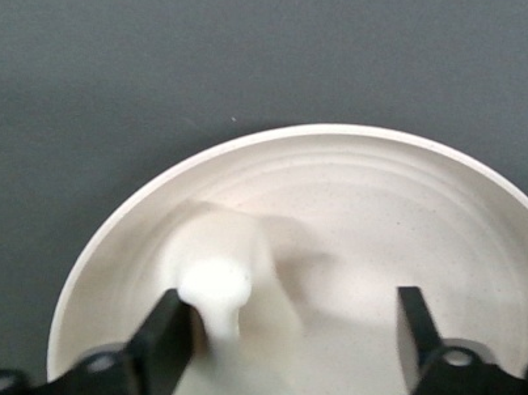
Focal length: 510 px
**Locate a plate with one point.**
(x=467, y=215)

